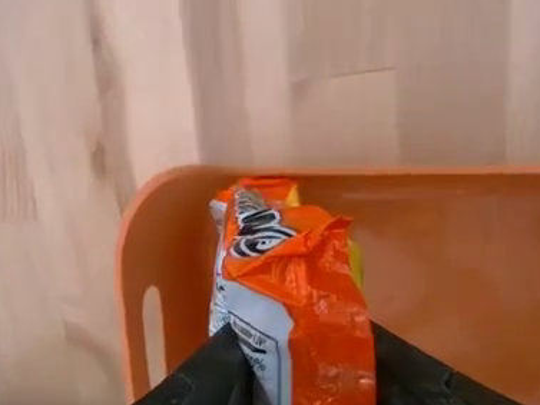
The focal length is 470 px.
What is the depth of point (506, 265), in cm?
22.5
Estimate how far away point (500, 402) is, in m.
0.063
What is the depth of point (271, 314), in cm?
7.8
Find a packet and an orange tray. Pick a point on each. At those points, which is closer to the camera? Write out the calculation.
Packet: at (287, 295), depth ≈ 7.8 cm
Orange tray: at (539, 264), depth ≈ 22.2 cm
Comparison: 7.8 < 22.2
Closer: packet
